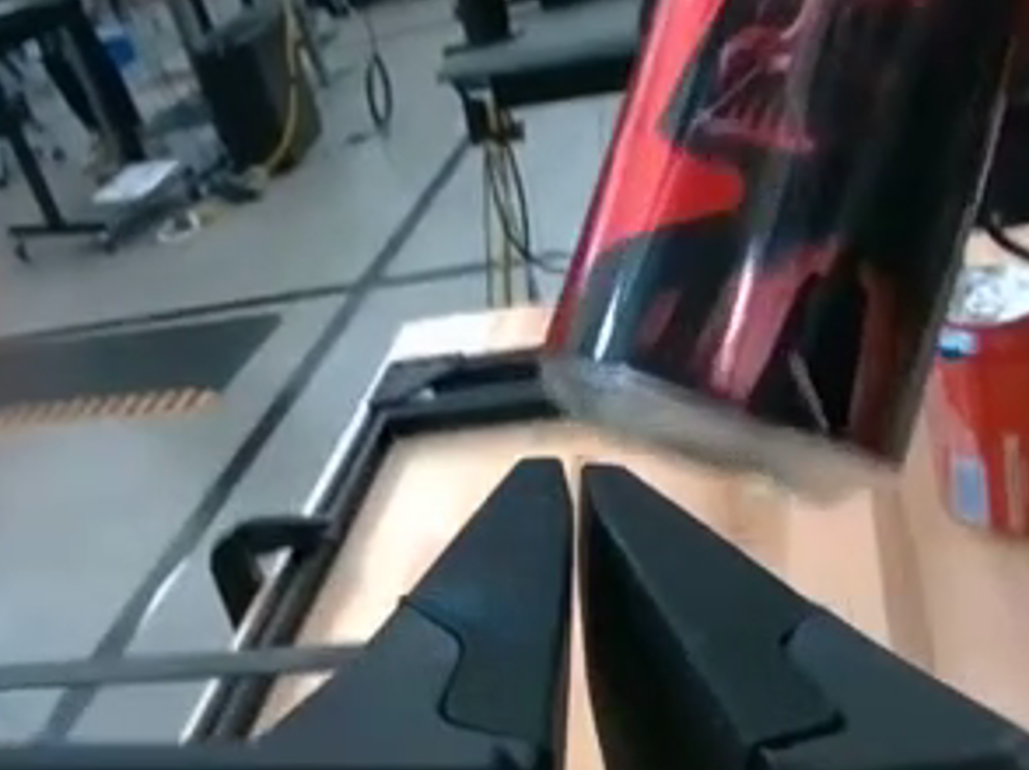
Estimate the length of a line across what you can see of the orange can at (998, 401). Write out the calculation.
Actual size ≈ 13.0 cm
Endpoints: (991, 264), (1006, 533)
Size in the image = √((1006 - 991)² + (533 - 264)²) = 269 px
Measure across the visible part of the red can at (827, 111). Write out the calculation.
Actual size ≈ 5.8 cm
Endpoints: (640, 50), (986, 163)
Size in the image = √((986 - 640)² + (163 - 50)²) = 364 px
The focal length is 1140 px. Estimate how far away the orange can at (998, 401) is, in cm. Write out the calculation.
Depth = focal length · actual size / size in the image = 1140 · 13.0 / 269 = 55.1 cm
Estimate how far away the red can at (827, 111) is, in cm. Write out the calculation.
Depth = focal length · actual size / size in the image = 1140 · 5.8 / 364 = 18.2 cm
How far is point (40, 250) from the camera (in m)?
4.77
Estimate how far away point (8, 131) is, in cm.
461.8
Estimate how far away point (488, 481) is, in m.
0.73
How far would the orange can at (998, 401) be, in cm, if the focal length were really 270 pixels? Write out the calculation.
Depth = focal length · actual size / size in the image = 270 · 13.0 / 269 = 13.0 cm
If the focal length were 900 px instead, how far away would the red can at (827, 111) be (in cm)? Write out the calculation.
Depth = focal length · actual size / size in the image = 900 · 5.8 / 364 = 14.3 cm
